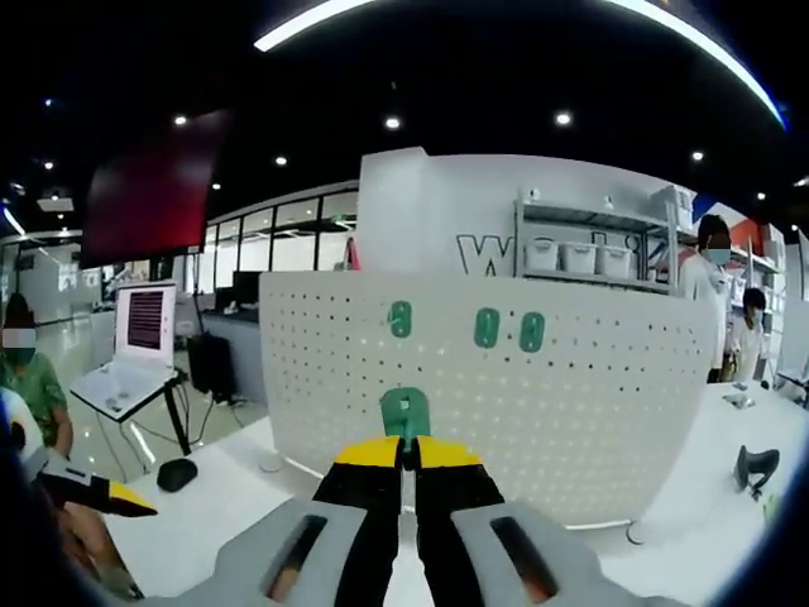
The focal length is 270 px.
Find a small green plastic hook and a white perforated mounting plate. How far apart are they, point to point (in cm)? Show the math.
Small green plastic hook: at (405, 415), depth ≈ 13.3 cm
White perforated mounting plate: at (506, 392), depth ≈ 28.7 cm
Gap across the image ≈ 12.1 cm
Depth gap = 28.7 - 13.3 = 15.4 cm
Straight-line distance = √(gap across the image² + depth gap²) = √(12.1² + 15.4²) = 19.6 cm
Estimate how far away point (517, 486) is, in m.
0.290
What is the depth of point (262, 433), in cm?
52.0
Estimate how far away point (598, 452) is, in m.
0.248
